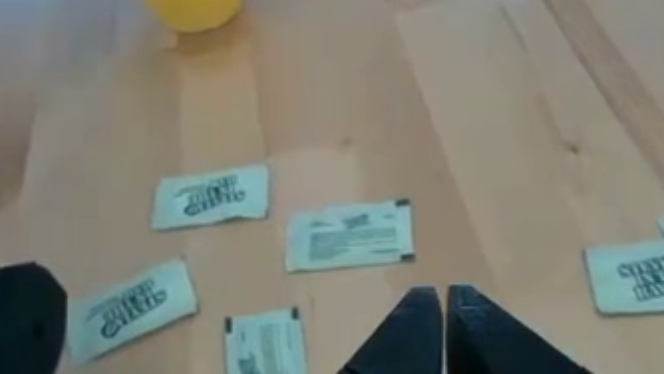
The 3D distance between the surface at [366, 365] and the surface at [605, 20] comes to 14.9 in.
The depth at the surface at [444, 170] is 13.3 in.
Between the surface at [444, 170] and the surface at [394, 136], the distance is 1.5 in.
Straight-line distance, the surface at [166, 130] to the surface at [98, 223]: 2.8 in.
From the lens, the surface at [98, 223] is about 13.8 in away.
The depth offset of the surface at [166, 130] relative to the surface at [366, 365] is 12.4 in.
From where the picture was taken, the surface at [605, 20] is about 15.4 in away.
